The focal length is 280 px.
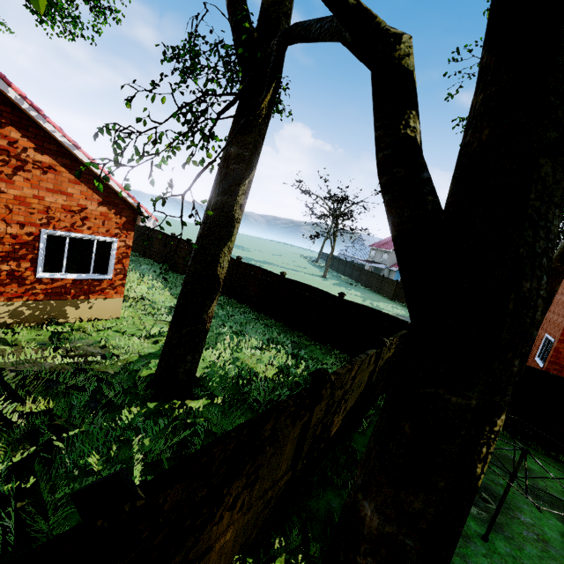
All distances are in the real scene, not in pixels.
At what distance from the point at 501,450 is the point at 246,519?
834 cm

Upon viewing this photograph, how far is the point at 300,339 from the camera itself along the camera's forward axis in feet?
42.2

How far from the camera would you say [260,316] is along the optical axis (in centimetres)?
1427

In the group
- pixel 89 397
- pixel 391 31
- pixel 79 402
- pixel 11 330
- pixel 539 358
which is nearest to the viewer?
pixel 391 31

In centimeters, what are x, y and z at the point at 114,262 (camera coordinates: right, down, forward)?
(-569, -67, 956)

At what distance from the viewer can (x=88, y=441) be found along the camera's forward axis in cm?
504

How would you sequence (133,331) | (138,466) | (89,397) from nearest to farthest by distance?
(138,466), (89,397), (133,331)

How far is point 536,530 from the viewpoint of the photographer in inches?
221

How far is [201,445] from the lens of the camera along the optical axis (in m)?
5.70

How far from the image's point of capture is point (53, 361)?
6965 millimetres

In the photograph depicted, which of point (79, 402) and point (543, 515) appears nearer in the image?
point (79, 402)

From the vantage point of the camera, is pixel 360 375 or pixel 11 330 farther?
pixel 11 330

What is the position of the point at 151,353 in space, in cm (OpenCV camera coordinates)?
(-393, 216, 847)

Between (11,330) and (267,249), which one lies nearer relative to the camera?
(11,330)

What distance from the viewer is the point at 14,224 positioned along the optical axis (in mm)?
7359

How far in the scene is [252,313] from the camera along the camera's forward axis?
1484 centimetres

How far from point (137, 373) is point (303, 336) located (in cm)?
770

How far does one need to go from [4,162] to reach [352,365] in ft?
30.8

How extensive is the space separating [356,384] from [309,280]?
26553 millimetres

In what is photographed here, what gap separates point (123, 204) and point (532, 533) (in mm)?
13126

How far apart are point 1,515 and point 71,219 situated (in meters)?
7.17

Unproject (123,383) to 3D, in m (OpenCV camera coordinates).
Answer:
(-3.83, 2.47, 6.83)

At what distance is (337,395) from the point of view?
202 inches
